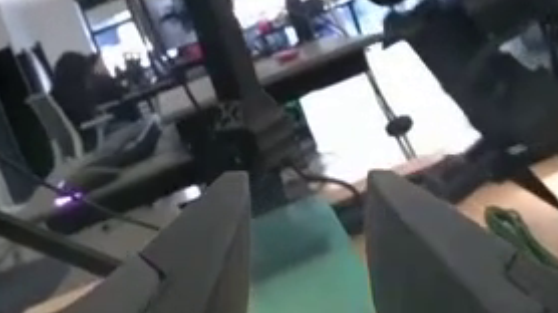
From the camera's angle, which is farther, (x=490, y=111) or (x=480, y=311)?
(x=490, y=111)

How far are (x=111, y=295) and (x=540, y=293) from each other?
0.043 meters

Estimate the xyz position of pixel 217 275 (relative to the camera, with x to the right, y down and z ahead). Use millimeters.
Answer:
(-6, 12, 70)

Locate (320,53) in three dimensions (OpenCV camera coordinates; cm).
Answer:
(8.0, -20.5, 127.6)

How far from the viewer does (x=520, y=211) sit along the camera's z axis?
2.118 feet

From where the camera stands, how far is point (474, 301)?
7.0cm

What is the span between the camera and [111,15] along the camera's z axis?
536.0 cm

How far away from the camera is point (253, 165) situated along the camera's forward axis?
70.7 centimetres

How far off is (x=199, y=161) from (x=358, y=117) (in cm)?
41.1

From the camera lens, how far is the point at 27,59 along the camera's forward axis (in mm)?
5470

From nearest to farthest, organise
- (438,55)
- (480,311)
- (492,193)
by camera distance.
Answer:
(480,311) → (438,55) → (492,193)

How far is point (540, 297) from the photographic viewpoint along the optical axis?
68 millimetres

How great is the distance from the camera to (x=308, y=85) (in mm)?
1249

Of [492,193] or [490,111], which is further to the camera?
[492,193]

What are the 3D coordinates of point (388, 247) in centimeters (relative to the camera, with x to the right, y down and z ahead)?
(1.5, 1.3, 9.4)

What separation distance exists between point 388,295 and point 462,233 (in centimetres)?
1.7

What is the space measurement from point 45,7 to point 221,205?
229.83 inches

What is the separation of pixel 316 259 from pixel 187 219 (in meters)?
0.633

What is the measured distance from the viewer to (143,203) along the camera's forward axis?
1.207 metres

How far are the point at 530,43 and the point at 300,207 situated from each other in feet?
0.999

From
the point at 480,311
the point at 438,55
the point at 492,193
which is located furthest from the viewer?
the point at 492,193

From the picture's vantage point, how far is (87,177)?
4.011 feet
